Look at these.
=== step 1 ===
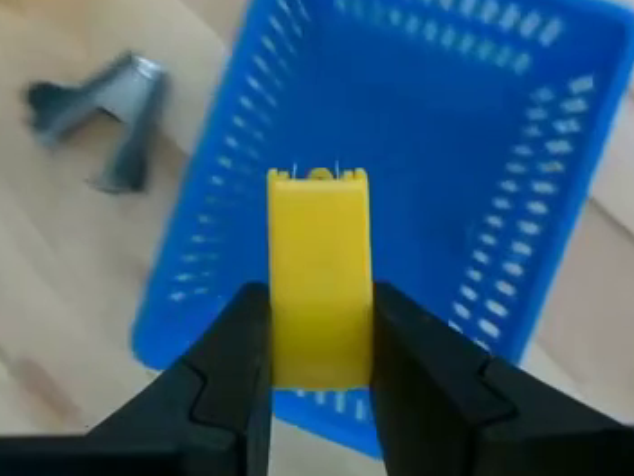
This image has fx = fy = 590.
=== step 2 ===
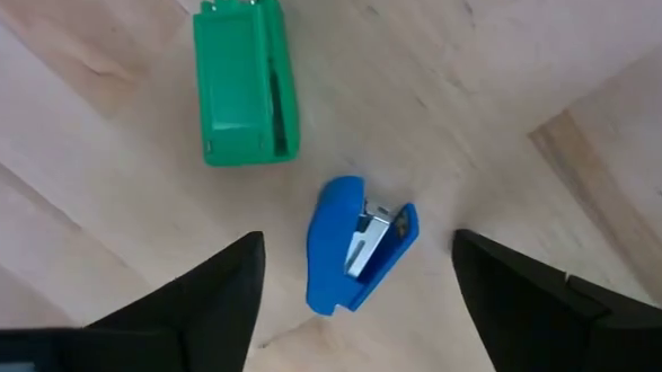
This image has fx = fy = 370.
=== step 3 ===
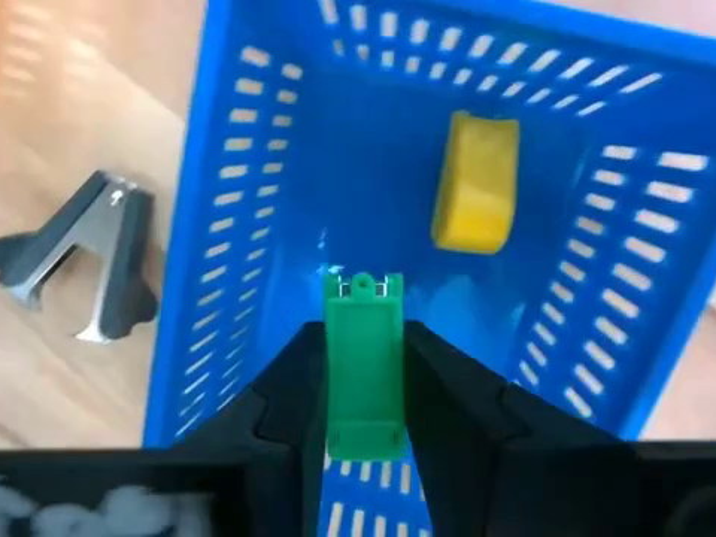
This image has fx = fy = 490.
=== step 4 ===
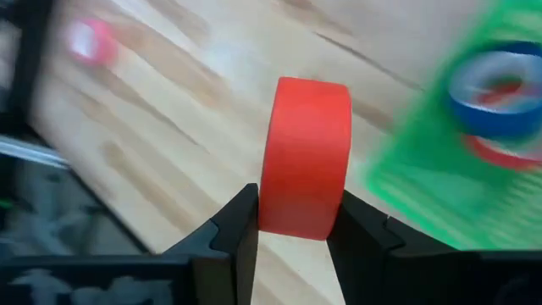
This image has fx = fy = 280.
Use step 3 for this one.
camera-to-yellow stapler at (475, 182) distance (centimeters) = 13.1
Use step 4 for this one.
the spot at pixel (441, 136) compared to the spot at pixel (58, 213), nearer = spot at pixel (441, 136)
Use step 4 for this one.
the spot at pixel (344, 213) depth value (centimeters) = 8.1
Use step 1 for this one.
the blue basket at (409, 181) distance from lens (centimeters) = 23.2
